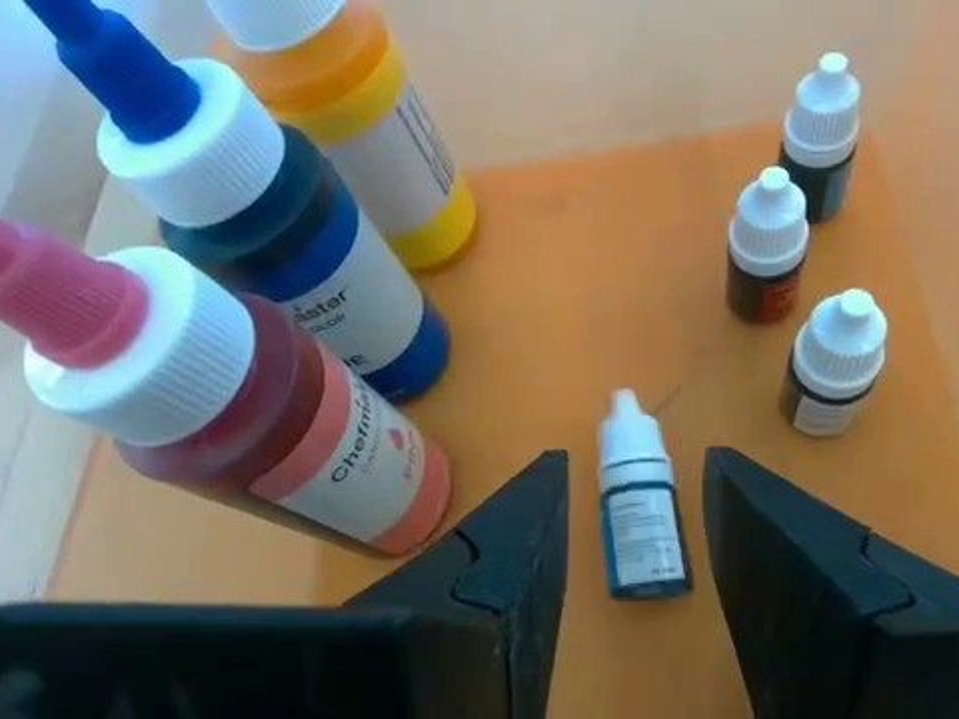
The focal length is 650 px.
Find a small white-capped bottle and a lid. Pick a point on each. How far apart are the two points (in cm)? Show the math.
Small white-capped bottle: at (840, 346), depth ~ 12.8 cm
Lid: at (768, 226), depth ~ 14.6 cm
Offset in the image plane ~ 2.9 cm
Depth offset = 14.6 - 12.8 = 1.8 cm
Total distance = sqrt(offset in the image plane**2 + depth offset**2) = sqrt(2.9**2 + 1.8**2) = 3.4 cm
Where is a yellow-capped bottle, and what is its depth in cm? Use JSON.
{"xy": [310, 50], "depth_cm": 13.6}
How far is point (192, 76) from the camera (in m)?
0.11
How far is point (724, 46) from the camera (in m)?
0.23
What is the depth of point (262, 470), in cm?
10.5
